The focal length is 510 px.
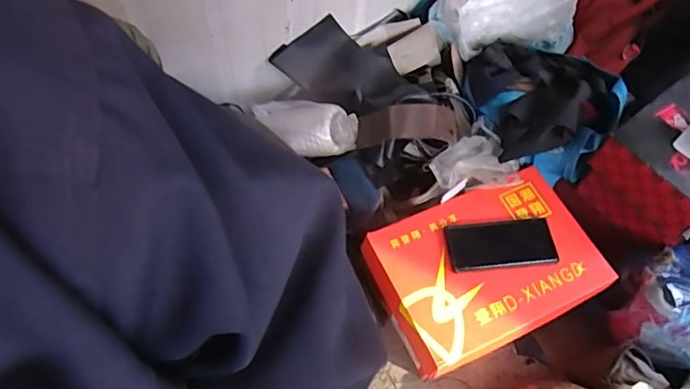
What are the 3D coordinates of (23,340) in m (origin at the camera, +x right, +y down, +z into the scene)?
(-0.091, 0.041, 0.145)

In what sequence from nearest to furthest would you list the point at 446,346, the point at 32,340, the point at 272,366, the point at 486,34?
the point at 32,340 < the point at 272,366 < the point at 446,346 < the point at 486,34

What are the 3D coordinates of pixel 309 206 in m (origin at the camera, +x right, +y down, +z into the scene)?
(-0.017, 0.005, 0.240)

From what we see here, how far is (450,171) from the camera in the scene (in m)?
0.760

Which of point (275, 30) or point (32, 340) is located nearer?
point (32, 340)

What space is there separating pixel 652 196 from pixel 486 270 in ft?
0.825

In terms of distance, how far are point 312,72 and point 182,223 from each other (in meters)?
0.692

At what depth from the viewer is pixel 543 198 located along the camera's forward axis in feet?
2.623

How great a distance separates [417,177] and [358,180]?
0.327 ft

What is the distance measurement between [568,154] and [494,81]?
15.7cm

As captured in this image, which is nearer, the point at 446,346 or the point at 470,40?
the point at 446,346

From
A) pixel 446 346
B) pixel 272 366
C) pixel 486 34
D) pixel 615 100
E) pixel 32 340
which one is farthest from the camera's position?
pixel 486 34

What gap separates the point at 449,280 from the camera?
0.725m

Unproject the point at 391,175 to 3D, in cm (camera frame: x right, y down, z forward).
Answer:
(7.5, -3.0, 82.1)

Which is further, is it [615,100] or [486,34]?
[486,34]

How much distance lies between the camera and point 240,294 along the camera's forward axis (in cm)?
19.9

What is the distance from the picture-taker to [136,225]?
0.156 metres

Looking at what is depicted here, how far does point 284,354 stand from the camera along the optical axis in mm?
260

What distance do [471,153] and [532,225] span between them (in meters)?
0.140

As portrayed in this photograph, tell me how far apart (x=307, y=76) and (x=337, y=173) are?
164 millimetres

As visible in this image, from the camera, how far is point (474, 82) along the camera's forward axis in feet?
2.694

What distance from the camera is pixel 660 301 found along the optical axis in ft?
2.372

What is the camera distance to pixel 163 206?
159 millimetres
